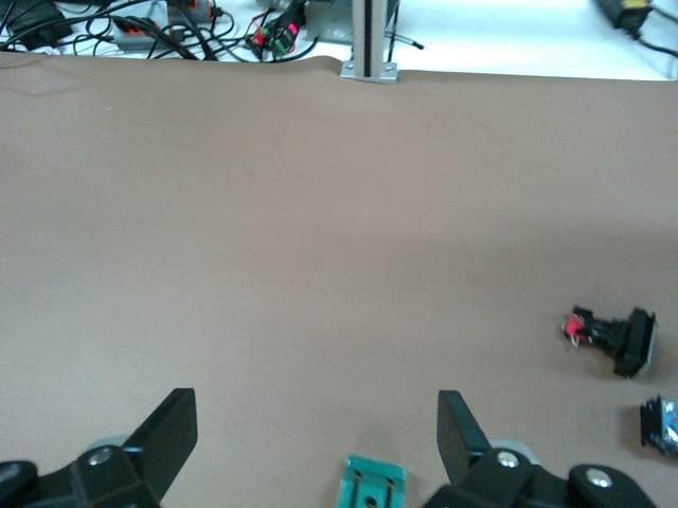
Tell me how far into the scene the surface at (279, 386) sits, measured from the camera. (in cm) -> 34.7 cm.
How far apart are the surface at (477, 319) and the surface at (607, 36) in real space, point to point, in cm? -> Just about 55.0 cm.
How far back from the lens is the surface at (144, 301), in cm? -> The surface at (144, 301) sits about 39.9 cm away.
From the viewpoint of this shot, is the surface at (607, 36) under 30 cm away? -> No
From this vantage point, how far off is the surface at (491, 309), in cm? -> Approximately 37.8 cm.
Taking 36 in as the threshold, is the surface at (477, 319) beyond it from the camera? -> No
